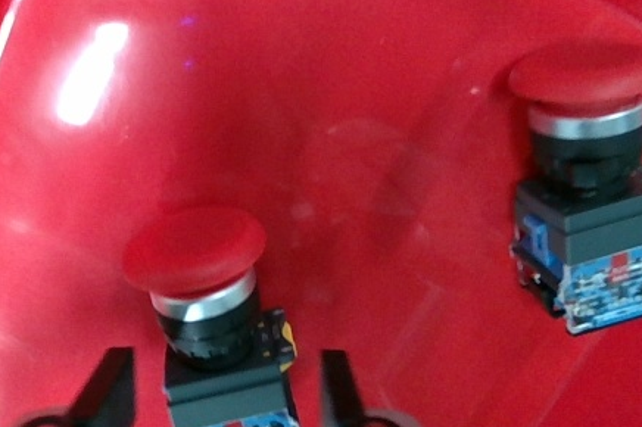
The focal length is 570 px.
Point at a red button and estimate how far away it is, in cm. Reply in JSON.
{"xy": [190, 252], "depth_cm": 15.5}
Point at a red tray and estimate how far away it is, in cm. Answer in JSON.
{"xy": [115, 15], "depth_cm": 15.5}
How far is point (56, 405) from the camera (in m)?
0.187
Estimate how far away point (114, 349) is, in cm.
15.6
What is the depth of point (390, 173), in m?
0.176
